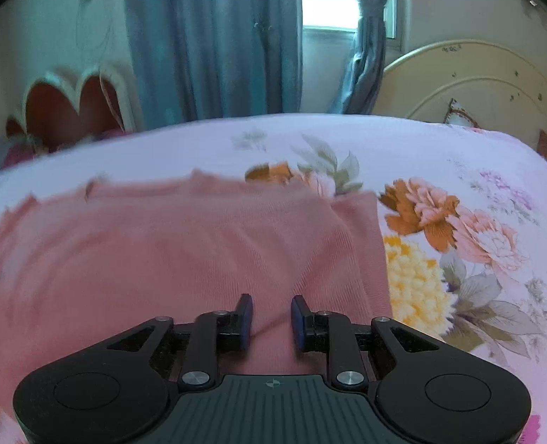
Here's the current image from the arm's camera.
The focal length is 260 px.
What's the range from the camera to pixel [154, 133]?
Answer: 43.2 centimetres
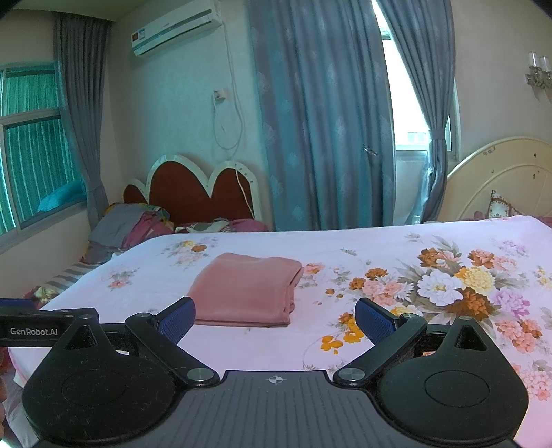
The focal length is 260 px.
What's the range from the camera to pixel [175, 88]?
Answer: 170.0 centimetres
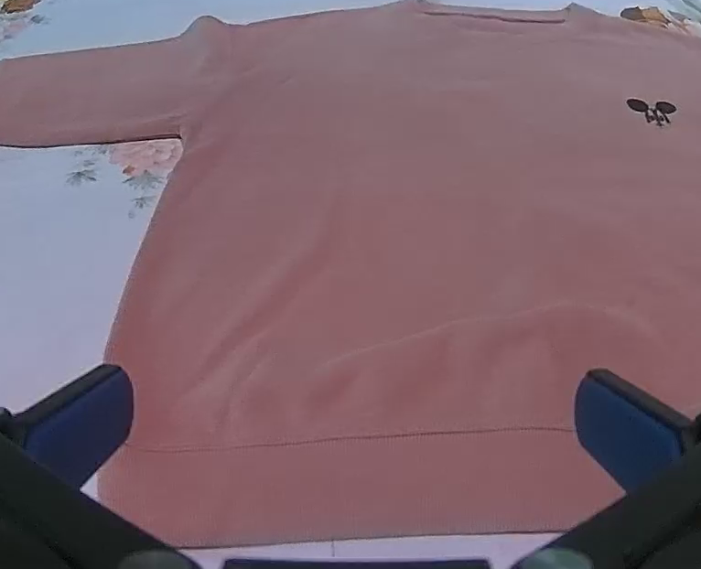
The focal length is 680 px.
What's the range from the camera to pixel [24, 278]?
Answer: 42.0 centimetres
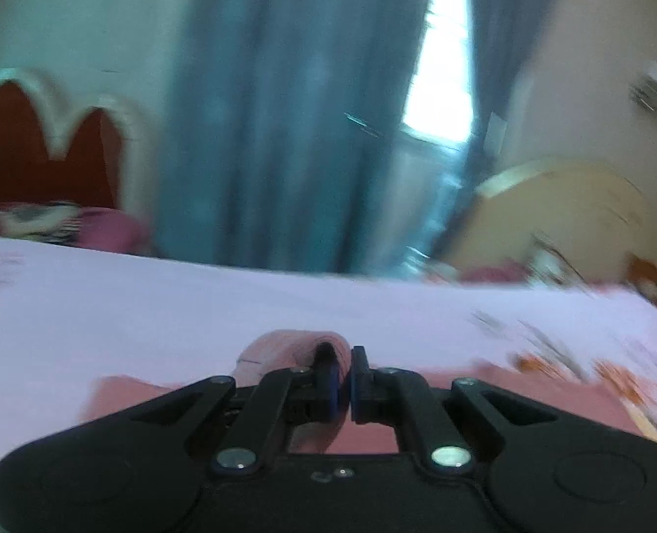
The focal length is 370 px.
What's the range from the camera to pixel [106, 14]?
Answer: 95.7 centimetres
